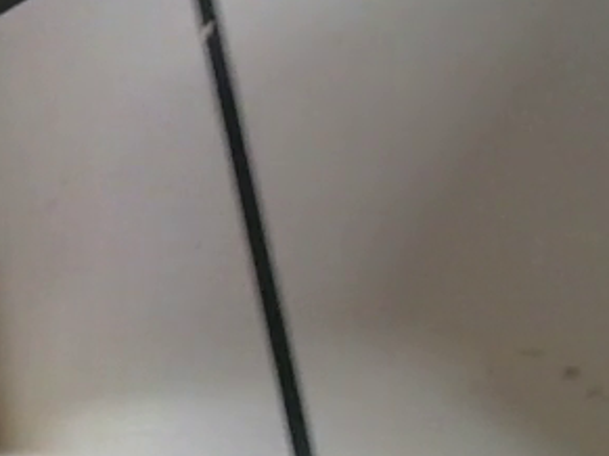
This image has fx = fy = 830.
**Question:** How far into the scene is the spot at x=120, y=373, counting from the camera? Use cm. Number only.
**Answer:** 14.0

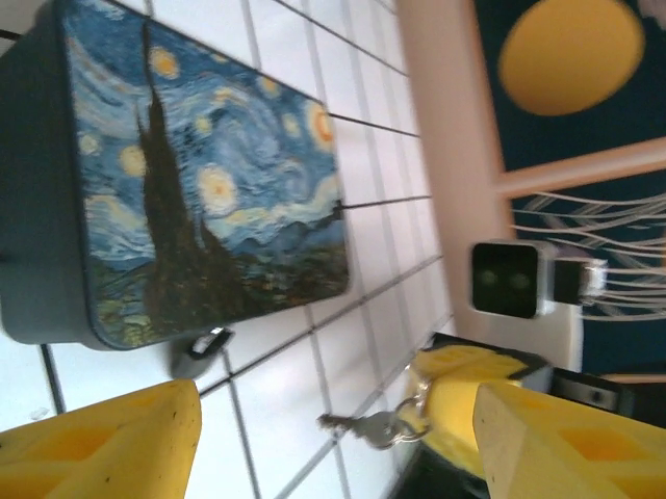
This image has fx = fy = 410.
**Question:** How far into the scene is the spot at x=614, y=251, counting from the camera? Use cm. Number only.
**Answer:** 62.1

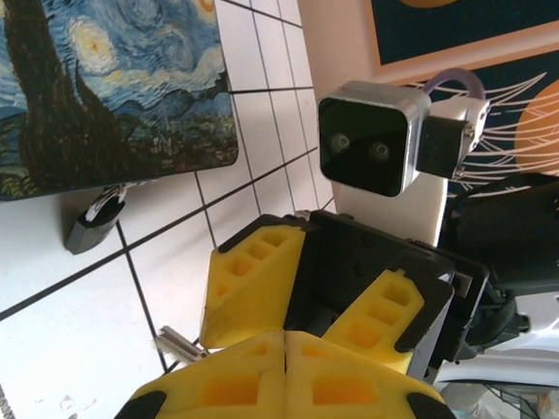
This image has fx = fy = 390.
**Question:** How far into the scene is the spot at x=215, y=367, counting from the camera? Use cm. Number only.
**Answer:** 7.2

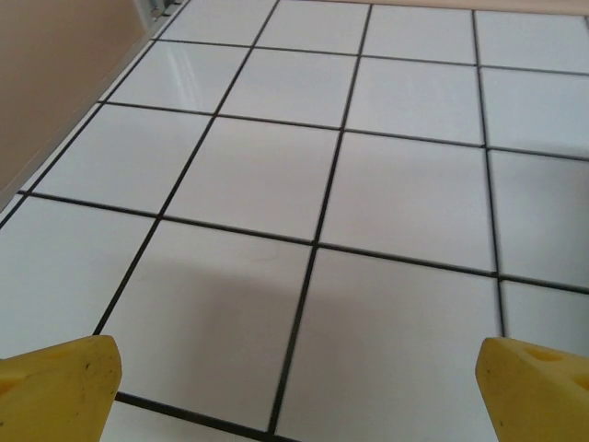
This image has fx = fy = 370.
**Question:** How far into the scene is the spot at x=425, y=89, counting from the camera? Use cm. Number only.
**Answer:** 28.9

